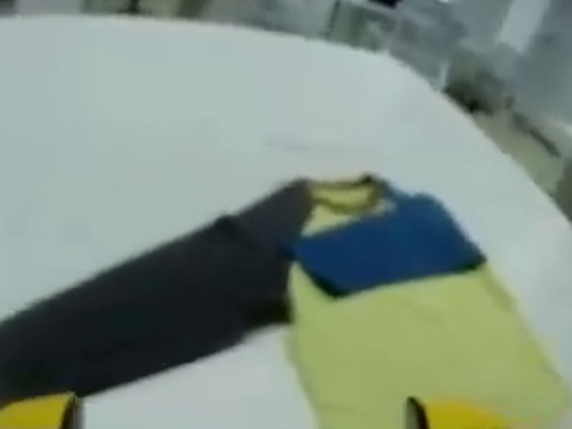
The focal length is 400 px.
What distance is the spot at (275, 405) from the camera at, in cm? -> 30.3 cm
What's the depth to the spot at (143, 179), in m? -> 0.454 m
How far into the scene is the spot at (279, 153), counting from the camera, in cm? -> 59.2 cm
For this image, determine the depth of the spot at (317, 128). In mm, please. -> 689 mm
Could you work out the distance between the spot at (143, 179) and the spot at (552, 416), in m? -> 0.594 m
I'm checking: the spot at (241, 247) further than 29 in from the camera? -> no
